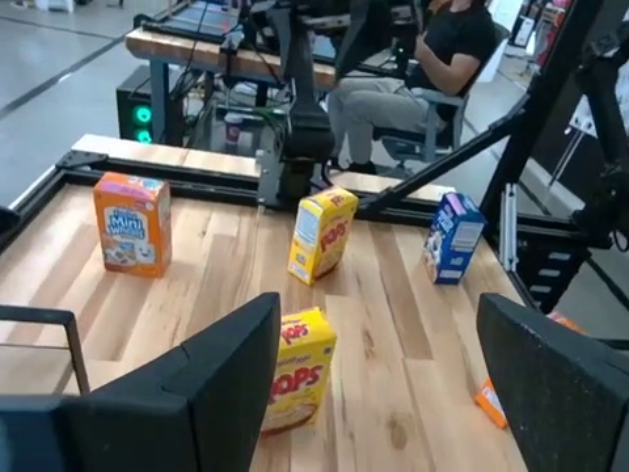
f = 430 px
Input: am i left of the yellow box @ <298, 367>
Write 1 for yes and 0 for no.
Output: 0
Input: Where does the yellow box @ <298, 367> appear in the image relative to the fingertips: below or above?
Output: below
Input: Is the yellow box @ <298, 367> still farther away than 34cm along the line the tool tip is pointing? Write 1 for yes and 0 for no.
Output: 0
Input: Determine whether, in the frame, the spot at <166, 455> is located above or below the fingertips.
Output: below
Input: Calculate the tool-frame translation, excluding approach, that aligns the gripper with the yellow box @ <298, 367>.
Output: 5.2cm to the left, 17.3cm down
